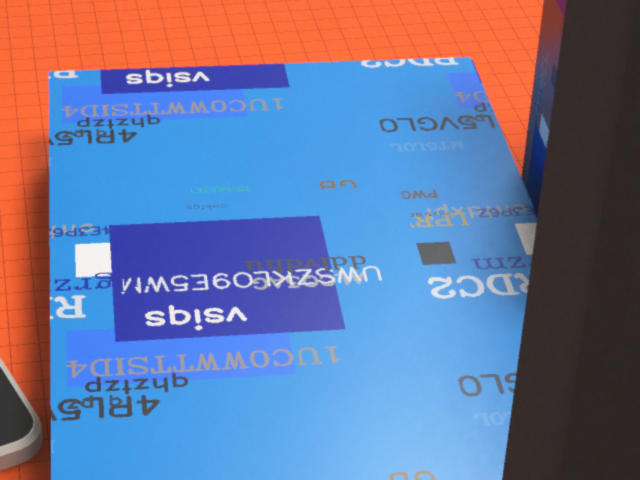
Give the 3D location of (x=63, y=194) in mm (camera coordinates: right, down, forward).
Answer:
(-77, -14, 512)

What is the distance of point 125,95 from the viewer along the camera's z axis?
1.840 feet

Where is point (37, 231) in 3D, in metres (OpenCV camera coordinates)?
(-0.092, -0.003, 0.552)

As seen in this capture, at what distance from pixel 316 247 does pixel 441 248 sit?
0.120 ft

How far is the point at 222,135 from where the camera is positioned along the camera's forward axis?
0.54 m

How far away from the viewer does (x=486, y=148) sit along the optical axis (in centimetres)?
54.2

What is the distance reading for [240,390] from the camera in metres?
0.44

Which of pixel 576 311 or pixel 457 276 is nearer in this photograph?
pixel 576 311

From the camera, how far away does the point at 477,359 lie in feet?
1.50

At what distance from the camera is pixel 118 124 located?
54.6 centimetres

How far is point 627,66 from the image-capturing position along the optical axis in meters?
0.22

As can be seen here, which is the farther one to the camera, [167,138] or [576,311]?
[167,138]

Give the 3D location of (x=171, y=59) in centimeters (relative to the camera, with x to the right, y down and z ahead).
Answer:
(-5.7, -6.9, 64.6)

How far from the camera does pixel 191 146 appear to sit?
1.762 feet

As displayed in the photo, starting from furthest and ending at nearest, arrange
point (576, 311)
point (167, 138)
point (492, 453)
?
point (167, 138) > point (492, 453) > point (576, 311)

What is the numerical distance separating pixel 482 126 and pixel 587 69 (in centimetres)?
32.9

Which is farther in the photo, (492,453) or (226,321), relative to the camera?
(226,321)

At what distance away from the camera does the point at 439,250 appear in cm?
49.6

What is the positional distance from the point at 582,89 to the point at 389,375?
0.23m

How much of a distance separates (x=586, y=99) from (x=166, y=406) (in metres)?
0.23

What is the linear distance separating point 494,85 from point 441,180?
0.12 m

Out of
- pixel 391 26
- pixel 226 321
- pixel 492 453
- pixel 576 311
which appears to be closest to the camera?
pixel 576 311

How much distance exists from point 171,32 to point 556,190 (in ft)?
1.45
